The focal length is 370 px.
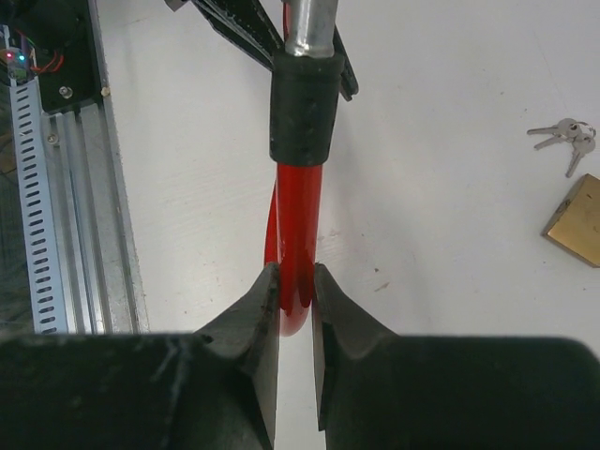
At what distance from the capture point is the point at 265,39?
15.0 cm

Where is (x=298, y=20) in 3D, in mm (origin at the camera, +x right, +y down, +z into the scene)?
(-1, -48, 83)

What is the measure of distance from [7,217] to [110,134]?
0.155 metres

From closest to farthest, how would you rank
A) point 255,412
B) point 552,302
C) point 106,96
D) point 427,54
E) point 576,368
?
point 576,368
point 255,412
point 552,302
point 427,54
point 106,96

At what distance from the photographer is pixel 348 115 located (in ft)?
1.208

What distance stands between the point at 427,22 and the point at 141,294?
1.331 ft

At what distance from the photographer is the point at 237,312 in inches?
3.61

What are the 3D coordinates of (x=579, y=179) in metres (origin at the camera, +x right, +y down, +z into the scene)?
(0.253, -0.044, 0.328)

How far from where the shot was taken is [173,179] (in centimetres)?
38.4

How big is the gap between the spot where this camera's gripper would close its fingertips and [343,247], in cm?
20.4

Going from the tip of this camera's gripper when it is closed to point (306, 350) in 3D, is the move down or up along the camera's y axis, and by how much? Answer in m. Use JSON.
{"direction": "down", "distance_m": 0.096}

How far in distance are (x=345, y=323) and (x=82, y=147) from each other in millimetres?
430

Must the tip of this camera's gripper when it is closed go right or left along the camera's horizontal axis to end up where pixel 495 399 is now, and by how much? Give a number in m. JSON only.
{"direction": "right", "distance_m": 0.018}

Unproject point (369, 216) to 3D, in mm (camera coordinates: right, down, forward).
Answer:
(65, -11, 350)

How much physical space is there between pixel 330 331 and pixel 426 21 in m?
0.395

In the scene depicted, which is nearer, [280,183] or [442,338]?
[442,338]

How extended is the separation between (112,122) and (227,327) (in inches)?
15.92

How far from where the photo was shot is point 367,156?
1.178 ft

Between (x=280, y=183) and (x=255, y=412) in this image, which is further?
(x=280, y=183)

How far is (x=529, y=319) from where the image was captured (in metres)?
0.317

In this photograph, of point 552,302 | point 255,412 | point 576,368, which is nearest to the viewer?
point 576,368

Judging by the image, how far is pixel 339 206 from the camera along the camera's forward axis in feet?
1.166

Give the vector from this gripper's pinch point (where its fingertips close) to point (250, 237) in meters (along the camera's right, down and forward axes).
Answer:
(-0.049, -0.008, 0.213)

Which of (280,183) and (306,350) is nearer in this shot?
(280,183)

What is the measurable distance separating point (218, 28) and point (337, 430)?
18.8cm

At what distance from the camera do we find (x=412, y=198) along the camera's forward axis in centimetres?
34.7

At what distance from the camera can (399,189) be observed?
35.0cm
